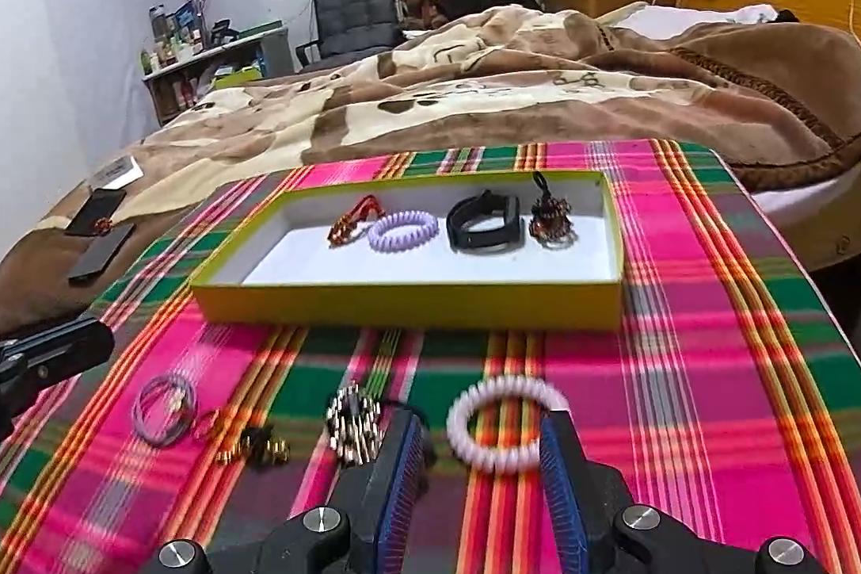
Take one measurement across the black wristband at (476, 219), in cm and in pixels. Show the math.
Actual size ≈ 5.4 cm
Edges: (446, 225), (518, 213)
Apparent size = √((518 - 446)² + (225 - 213)²) = 73 px
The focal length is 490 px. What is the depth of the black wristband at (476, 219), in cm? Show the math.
Depth = focal length · actual size / apparent size = 490 · 5.4 / 73 = 36.2 cm
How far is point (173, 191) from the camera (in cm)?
73.4
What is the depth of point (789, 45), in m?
0.68
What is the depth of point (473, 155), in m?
0.50
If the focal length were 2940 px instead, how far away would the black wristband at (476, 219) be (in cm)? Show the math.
Depth = focal length · actual size / apparent size = 2940 · 5.4 / 73 = 217.5 cm
